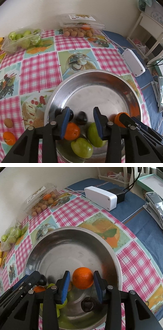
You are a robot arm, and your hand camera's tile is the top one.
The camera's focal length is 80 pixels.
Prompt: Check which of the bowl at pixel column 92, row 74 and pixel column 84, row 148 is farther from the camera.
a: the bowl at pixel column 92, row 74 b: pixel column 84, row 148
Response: a

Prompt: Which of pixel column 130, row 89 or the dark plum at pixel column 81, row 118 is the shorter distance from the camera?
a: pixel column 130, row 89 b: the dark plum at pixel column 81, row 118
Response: b

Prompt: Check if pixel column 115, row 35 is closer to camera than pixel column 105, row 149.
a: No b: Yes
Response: a

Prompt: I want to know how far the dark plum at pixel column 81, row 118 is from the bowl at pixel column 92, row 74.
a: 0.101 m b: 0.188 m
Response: a

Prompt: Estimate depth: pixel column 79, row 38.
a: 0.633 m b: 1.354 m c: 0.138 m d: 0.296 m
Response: d

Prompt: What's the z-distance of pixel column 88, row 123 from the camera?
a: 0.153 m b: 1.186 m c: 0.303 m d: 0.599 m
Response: a

